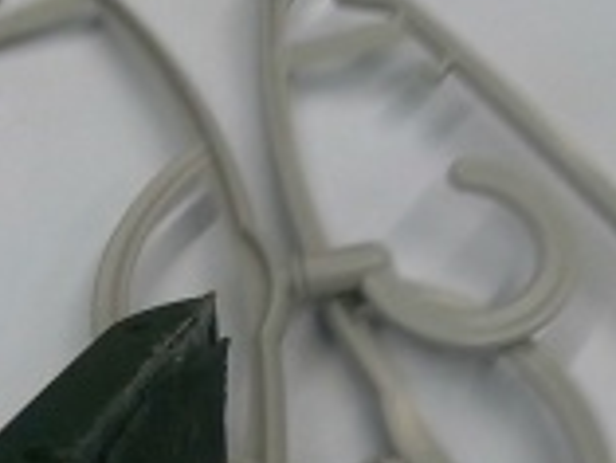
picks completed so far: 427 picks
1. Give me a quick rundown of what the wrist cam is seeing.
Several beige-grey hangers with curved hooks lie overlapping on a pale, whitish surface. A dark, pointed gripper finger pokes in at the lower left. The image is fairly blurry.
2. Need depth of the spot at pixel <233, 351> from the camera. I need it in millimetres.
About 251 mm
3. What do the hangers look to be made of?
Plastic, by the look of it.
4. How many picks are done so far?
427 picks have been completed so far.
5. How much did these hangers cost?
I can't tell the price from the photo.
